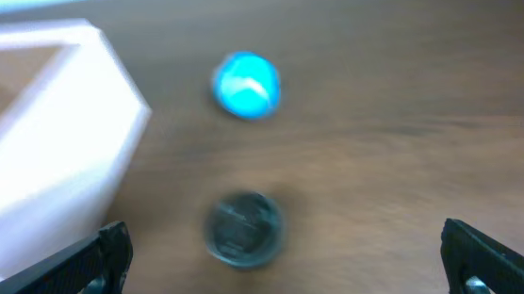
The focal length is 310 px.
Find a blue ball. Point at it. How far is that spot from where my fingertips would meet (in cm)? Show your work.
Where the fingertips would meet: pixel (277, 238), depth ~ 9.5 cm
Blue ball: pixel (246, 78), depth ~ 26.8 cm
Forward = object depth - fingertip depth = 26.8 - 9.5 = 17.3 cm
Right of the fingertips ~ -2.8 cm
Down from the fingertips ~ -7.6 cm
Straight-line distance = sqrt(forward**2 + right**2 + down**2) = sqrt(17.3**2 + (-2.8)**2 + (-7.6)**2) = 19.1 cm
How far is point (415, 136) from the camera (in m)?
0.273
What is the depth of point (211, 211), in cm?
24.7
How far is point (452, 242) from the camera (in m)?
0.087
